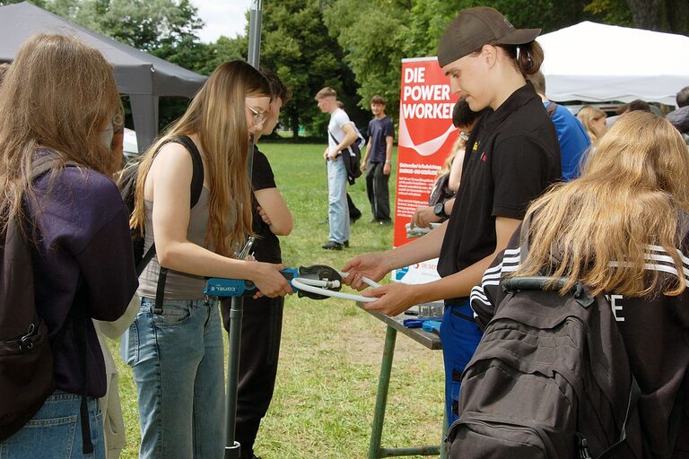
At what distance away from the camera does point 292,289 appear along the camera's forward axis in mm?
2512

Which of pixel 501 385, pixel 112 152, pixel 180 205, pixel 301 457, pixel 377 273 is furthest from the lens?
pixel 301 457

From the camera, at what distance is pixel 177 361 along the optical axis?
2.37m

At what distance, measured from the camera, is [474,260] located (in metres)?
2.15

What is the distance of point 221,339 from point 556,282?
1.49m

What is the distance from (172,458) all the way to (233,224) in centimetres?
84

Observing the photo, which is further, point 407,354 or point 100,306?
point 407,354

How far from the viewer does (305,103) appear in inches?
2048

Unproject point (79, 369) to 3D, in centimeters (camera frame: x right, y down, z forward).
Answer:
(-60, 32, 160)

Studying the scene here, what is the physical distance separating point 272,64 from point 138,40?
40.8 ft

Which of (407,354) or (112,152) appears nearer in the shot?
(112,152)

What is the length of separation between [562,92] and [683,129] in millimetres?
3413

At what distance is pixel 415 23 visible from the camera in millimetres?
30469

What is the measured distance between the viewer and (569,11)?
2288cm

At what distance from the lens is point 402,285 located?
231 centimetres

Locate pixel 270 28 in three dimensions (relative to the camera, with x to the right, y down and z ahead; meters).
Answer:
(-5.50, -14.96, 52.44)

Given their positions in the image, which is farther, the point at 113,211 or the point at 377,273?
the point at 377,273

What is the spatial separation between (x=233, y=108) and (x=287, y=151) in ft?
112

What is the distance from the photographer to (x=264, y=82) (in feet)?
8.66

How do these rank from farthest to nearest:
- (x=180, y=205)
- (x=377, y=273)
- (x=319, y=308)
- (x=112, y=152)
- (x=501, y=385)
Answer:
(x=319, y=308), (x=377, y=273), (x=180, y=205), (x=112, y=152), (x=501, y=385)

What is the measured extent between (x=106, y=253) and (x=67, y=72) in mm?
438

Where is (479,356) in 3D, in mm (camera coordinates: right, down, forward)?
(282, 265, 1475)

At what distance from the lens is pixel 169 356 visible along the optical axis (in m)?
2.36
